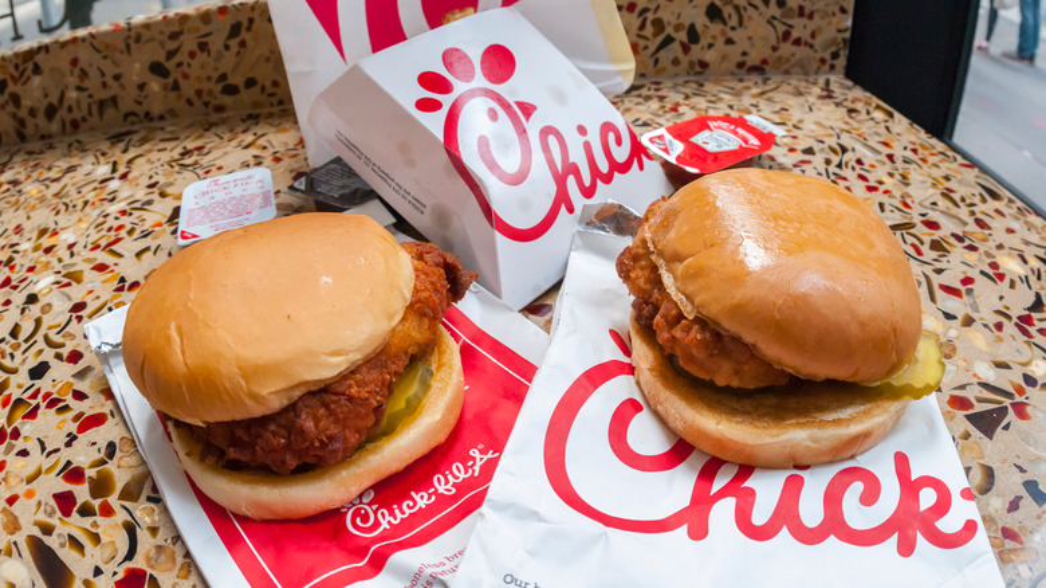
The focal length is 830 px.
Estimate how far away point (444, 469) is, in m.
0.288
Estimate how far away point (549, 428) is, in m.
0.281
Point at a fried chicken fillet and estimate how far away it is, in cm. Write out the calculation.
Position in the image: (347, 395)
Opposite edges: (221, 465), (474, 274)
Size in pixels = sqrt((474 - 221)**2 + (465 - 274)**2) = 317 px
Real size ~ 10.0 cm
Distance = focal length * real size / size in pixels = 830 * 10.0 / 317 = 26.2 cm
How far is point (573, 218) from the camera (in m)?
0.362
